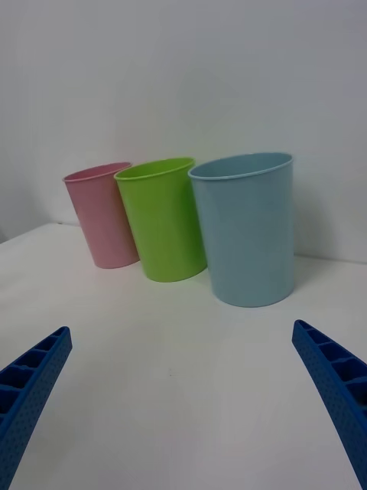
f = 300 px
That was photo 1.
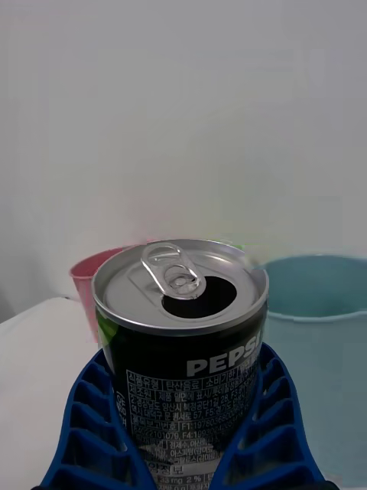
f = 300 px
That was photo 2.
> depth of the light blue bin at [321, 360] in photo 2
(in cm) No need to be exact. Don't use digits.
Twenty-eight centimetres.
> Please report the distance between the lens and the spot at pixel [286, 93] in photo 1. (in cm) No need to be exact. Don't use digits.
Fifty-one centimetres.
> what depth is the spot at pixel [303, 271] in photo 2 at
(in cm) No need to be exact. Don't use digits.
Forty-one centimetres.
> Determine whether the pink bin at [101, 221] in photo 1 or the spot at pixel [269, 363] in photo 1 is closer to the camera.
The spot at pixel [269, 363] in photo 1.
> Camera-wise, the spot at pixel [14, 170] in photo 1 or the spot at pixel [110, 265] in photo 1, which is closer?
The spot at pixel [110, 265] in photo 1.
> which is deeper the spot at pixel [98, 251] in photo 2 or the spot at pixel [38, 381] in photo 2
The spot at pixel [98, 251] in photo 2.
